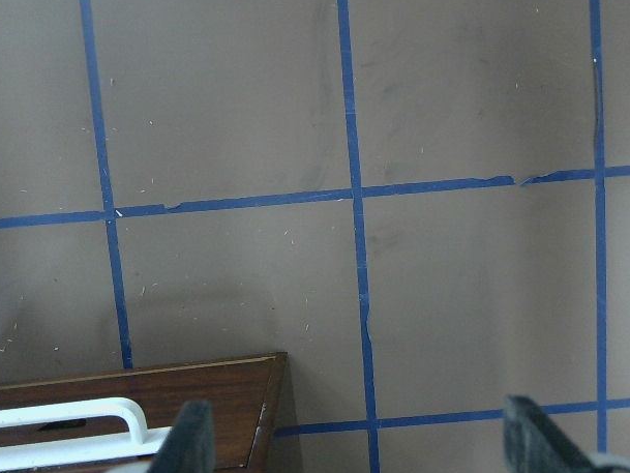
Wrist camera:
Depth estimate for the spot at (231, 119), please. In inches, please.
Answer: Its depth is about 18.2 in.
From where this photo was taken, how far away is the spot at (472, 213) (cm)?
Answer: Maybe 47.2 cm.
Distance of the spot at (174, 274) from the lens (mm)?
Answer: I'd estimate 480 mm.
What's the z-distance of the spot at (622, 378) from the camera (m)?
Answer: I'd say 0.490 m.
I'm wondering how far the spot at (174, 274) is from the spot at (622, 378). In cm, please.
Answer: They're about 46.9 cm apart.
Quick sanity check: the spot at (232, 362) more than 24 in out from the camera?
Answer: No
